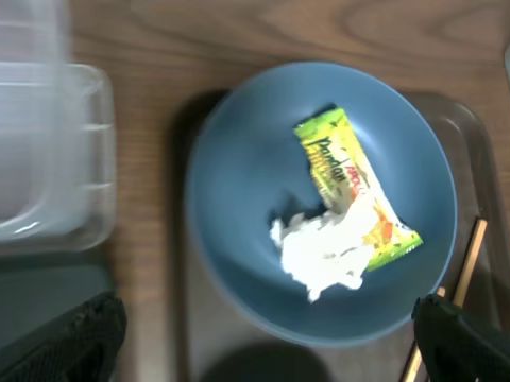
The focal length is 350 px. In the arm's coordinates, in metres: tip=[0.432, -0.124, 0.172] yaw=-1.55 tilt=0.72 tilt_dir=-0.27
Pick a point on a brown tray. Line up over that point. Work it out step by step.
Brown tray: at (214, 332)
Spot straight below the gripper: (211, 287)
Gap right in the picture ≈ 0.004 m
Gap up in the picture ≈ -0.032 m
Picture right, in the arm's axes = (cos(yaw), sin(yaw)) = (cos(-1.55), sin(-1.55)) = (0.021, -1.000)
Picture up, in the arm's axes = (-sin(yaw), cos(yaw)) = (1.000, 0.021)
Move = gap right · picture right + gap up · picture up = 0.004 · (0.021, -1.000) + (-0.032) · (1.000, 0.021) = (-0.032, -0.005) m
Target = tip + move = (0.432, -0.124) + (-0.032, -0.005) = (0.400, -0.129) m
Length of the move = √((-0.032)² + (-0.005)²) = 0.032 m
Already lined up (within 0.02 m)? 0.032 ≥ 0.02, so no
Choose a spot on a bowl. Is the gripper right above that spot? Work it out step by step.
Bowl: at (249, 187)
Spot straight below the gripper: (211, 287)
Gap right in the picture ≈ 0.026 m
Gap up in the picture ≈ 0.078 m
Picture right, in the arm's axes = (cos(yaw), sin(yaw)) = (cos(-1.55), sin(-1.55)) = (0.021, -1.000)
Picture up, in the arm's axes = (-sin(yaw), cos(yaw)) = (1.000, 0.021)
Move = gap right · picture right + gap up · picture up = 0.026 · (0.021, -1.000) + 0.078 · (1.000, 0.021) = (0.079, -0.024) m
Target = tip + move = (0.432, -0.124) + (0.079, -0.024) = (0.511, -0.148) m
Length of the move = √(0.079² + (-0.024)²) = 0.083 m
Lined up (within 0.02 m)? 0.083 ≥ 0.02, so no
